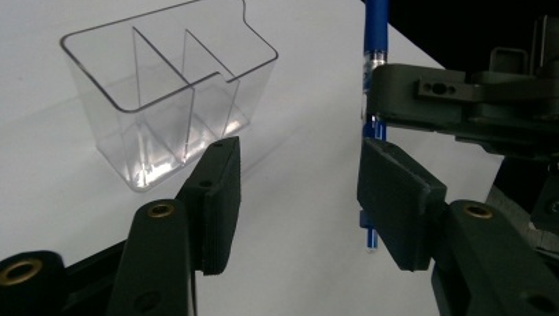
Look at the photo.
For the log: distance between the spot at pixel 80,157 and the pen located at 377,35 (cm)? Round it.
23 cm

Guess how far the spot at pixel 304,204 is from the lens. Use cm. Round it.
27 cm

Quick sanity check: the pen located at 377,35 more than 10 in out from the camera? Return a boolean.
False

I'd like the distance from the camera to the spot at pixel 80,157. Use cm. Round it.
23 cm

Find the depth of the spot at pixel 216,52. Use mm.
242 mm

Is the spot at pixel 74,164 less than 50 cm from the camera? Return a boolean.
True

